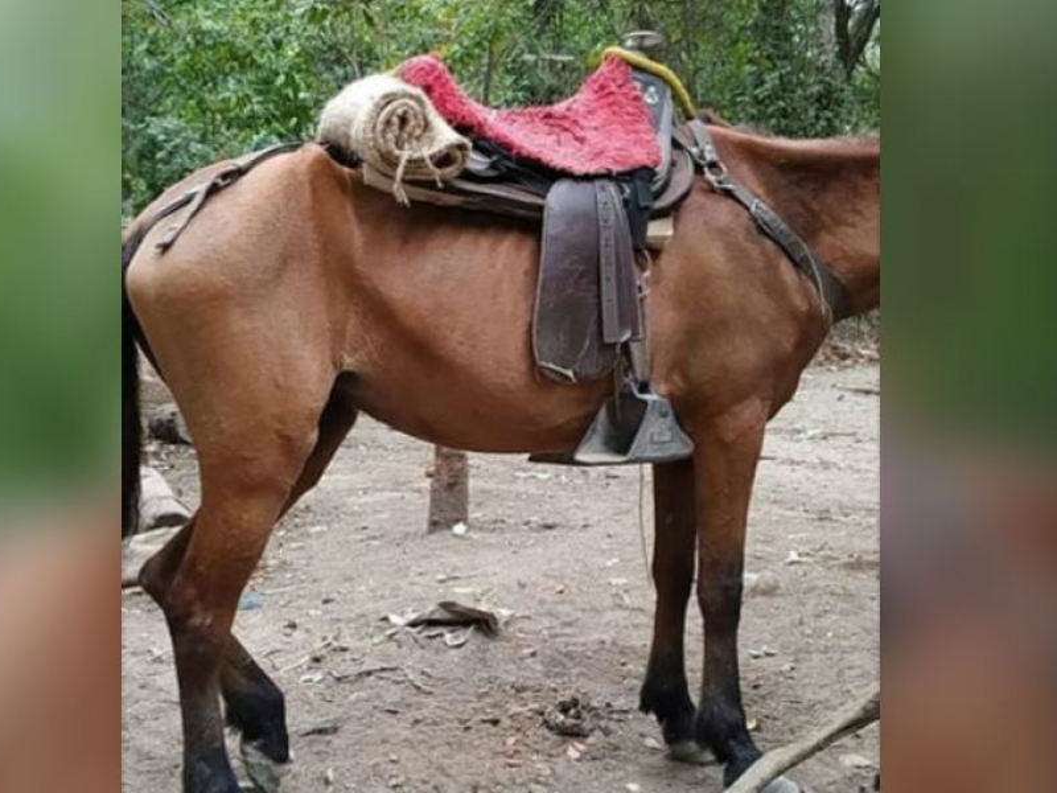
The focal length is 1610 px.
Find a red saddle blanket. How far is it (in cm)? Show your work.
Position in the image: (556, 126)
Endpoints: (395, 72), (658, 142)
Apparent size = √((658 − 395)² + (142 − 72)²) = 272 px
Actual size ≈ 56.0 cm
Depth = focal length × actual size ÷ apparent size = 1610 × 56.0 ÷ 272 = 331.5 cm
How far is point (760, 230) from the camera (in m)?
3.347
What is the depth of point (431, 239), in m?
3.169
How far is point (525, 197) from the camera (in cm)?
321.0
